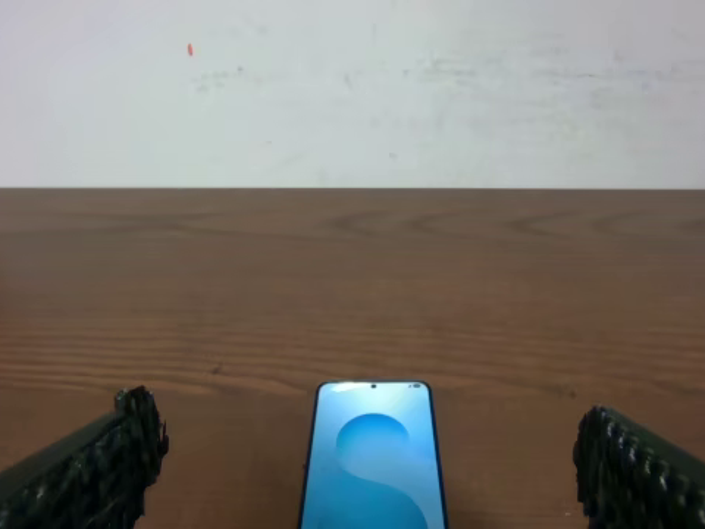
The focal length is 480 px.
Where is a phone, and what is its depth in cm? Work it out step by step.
Pixel: (373, 484)
Endpoints: (309, 454), (438, 454)
Size in the image = 438 - 309 = 129 px
Real size ≈ 7.5 cm
Distance from the camera = focal length * real size / size in the image = 480 * 7.5 / 129 = 27.9 cm
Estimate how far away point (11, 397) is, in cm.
32.3
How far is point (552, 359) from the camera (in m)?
0.352
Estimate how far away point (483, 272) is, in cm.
45.2
